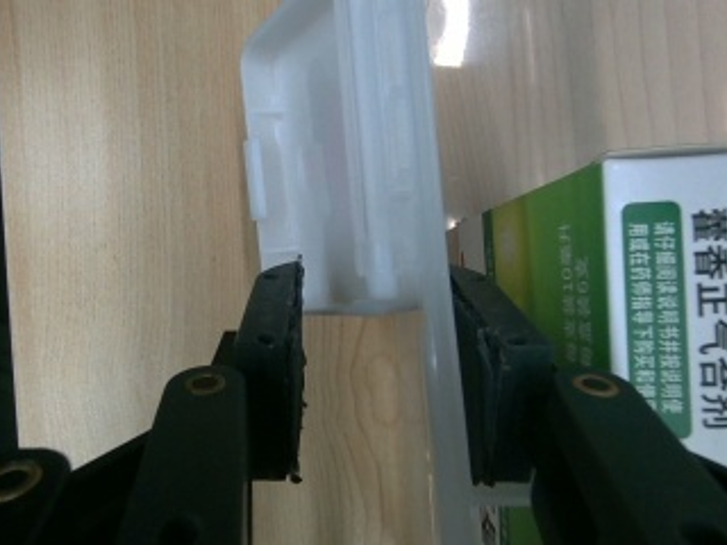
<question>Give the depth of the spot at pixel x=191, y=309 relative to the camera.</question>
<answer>around 168mm</answer>
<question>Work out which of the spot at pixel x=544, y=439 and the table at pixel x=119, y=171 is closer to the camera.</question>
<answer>the spot at pixel x=544, y=439</answer>
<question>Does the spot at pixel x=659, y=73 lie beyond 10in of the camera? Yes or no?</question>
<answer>no</answer>
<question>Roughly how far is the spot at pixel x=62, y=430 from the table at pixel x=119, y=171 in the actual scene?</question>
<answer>around 94mm</answer>
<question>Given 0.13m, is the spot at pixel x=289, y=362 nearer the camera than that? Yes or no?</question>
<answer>yes</answer>
